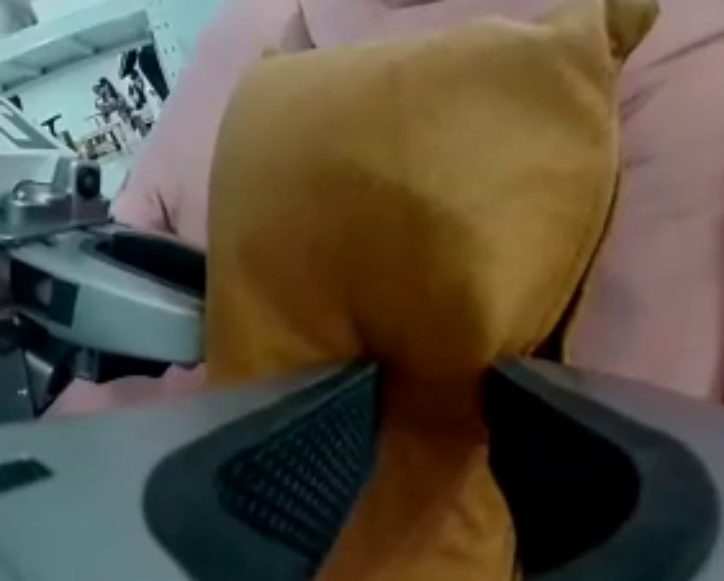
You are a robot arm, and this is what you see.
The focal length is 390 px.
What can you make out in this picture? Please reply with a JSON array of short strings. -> ["mustard-yellow cushion", "gripper jaws", "pink upholstery or fabric", "another grey robotic gripper or arm", "pale shelf with assorted items"]
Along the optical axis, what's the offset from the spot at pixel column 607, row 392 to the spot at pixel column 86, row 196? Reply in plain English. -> The spot at pixel column 86, row 196 sits deeper in the scene than the spot at pixel column 607, row 392, by 12 cm.
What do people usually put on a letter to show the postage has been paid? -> A postage stamp
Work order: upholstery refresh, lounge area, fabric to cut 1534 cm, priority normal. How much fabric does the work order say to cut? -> 1534 cm
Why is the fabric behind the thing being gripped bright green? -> It isn't green; it's pink.
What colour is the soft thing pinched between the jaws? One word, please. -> Mustard
